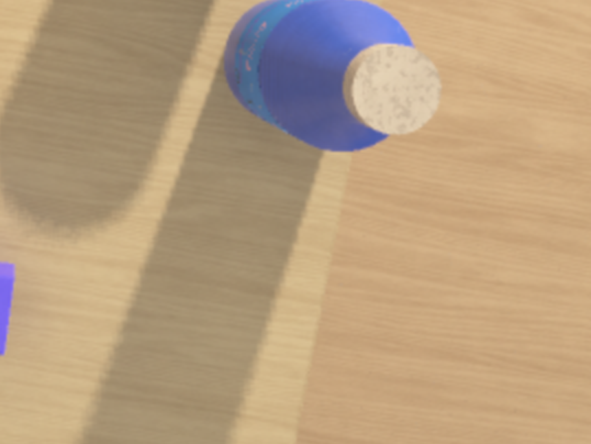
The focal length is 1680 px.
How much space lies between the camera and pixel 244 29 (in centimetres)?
74.1

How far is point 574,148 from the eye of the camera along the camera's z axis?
1758mm

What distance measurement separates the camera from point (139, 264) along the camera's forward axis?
0.79m

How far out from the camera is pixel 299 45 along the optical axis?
632 mm

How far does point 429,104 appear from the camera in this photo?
1.856 ft

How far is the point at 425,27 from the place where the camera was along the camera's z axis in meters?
1.72

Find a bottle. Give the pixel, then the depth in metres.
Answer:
[330, 71], 0.600 metres
